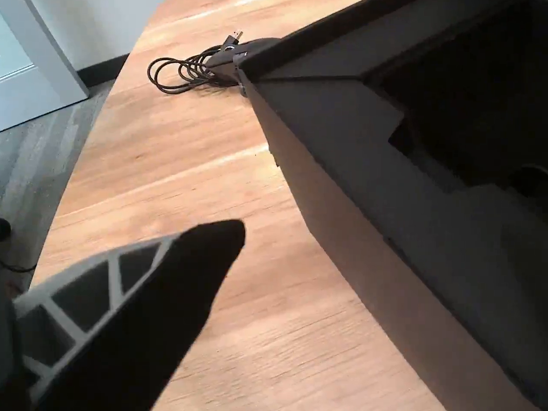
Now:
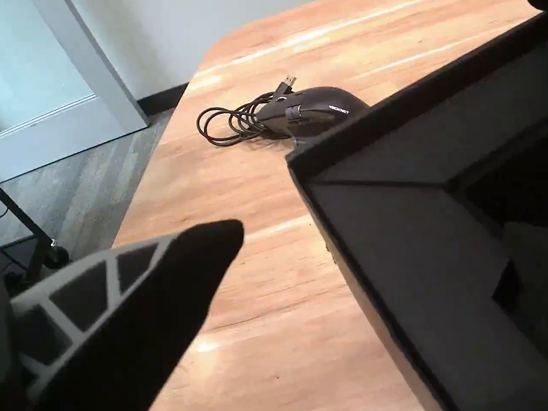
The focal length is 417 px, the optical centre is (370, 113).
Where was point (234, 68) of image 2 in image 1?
[182, 26]
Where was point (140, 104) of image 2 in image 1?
[79, 75]
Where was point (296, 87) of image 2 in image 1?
[243, 39]
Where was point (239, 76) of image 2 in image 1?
[187, 33]
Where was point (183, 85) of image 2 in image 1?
[124, 55]
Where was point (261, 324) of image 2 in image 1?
hidden
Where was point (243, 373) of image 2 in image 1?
hidden
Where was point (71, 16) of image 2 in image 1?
out of view
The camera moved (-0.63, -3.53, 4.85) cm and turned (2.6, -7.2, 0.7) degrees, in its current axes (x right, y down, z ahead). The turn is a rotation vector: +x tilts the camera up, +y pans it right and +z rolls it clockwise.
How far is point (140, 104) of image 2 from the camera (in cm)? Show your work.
Same point in image 1: (79, 75)
Lens distortion: too large to triangulate
Depth by eye ≈ 215.5 cm
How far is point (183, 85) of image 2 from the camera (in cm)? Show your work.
Same point in image 1: (124, 55)
Lens distortion: too large to triangulate
Depth by eye ≈ 214.8 cm
